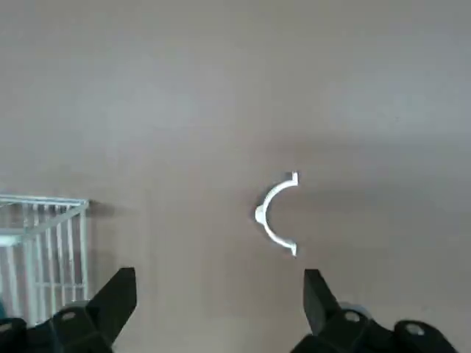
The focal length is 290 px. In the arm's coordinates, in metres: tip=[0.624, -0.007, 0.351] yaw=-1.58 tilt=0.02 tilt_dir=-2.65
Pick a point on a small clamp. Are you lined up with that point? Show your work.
Small clamp: at (261, 214)
Spot straight below the gripper: (233, 180)
Error right in the image ~ 0.050 m
Error up in the image ~ -0.061 m
Image right, in the arm's axes = (cos(yaw), sin(yaw)) = (cos(-1.58), sin(-1.58)) = (-0.009, -1.000)
Image up, in the arm's axes = (-sin(yaw), cos(yaw)) = (1.000, -0.009)
Move = error right * image right + error up * image up = 0.050 * (-0.009, -1.000) + (-0.061) * (1.000, -0.009) = (-0.061, -0.049) m
Goal = tip + move = (0.624, -0.007) + (-0.061, -0.049) = (0.563, -0.056) m
Length of the move = sqrt((-0.061)**2 + (-0.049)**2) = 0.078 m
Lined up (within 0.02 m)? 0.078 >= 0.02, so no
